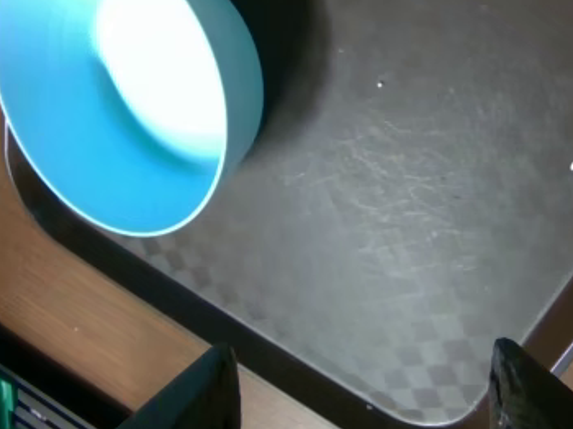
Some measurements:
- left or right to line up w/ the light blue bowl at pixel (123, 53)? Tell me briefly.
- Looks like left.
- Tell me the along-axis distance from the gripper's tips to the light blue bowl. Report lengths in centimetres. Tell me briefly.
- Around 18.4cm forward.
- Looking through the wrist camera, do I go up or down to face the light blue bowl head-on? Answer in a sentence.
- Nudge it up.
